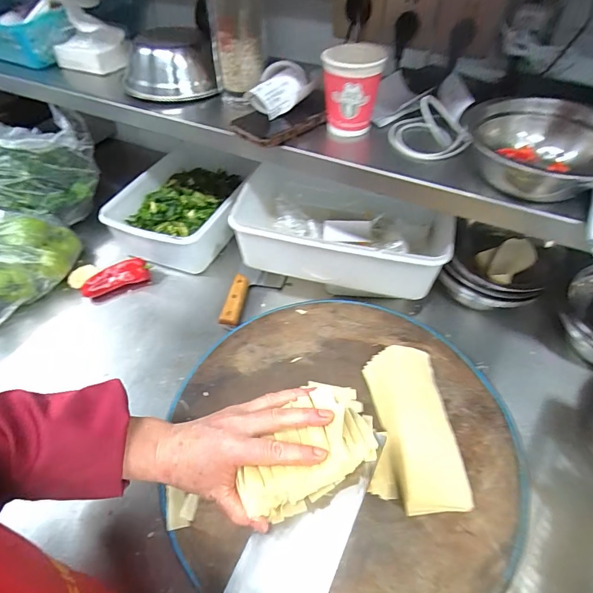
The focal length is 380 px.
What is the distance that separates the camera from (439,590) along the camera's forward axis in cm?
36.0

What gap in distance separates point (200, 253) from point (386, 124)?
0.422 metres

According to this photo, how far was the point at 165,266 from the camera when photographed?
29.81 inches

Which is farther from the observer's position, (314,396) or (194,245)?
(194,245)

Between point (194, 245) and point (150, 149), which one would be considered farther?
point (150, 149)

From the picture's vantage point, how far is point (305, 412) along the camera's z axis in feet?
1.101

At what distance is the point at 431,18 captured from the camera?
1.908 feet

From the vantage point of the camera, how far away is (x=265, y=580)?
0.995 feet

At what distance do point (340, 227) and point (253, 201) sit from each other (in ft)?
0.513

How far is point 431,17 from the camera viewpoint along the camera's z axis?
0.579 meters

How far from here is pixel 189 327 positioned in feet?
2.151

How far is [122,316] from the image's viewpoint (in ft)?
2.252

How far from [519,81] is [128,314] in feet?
2.305

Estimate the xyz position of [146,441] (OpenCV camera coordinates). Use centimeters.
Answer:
(-13.1, 12.6, 33.3)

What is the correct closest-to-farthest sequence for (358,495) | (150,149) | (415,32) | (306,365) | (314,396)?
1. (358,495)
2. (314,396)
3. (306,365)
4. (415,32)
5. (150,149)

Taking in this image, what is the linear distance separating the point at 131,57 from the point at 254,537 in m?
0.746

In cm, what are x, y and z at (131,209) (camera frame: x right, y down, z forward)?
(-33.4, -17.7, 77.4)

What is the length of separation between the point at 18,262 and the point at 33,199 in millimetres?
184

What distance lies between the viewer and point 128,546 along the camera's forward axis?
1.474ft

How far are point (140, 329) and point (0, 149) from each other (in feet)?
1.554

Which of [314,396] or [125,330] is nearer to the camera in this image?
[314,396]

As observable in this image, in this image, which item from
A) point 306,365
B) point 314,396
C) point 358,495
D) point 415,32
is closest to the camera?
point 358,495

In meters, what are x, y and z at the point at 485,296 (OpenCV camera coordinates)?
(0.299, 0.000, 0.604)
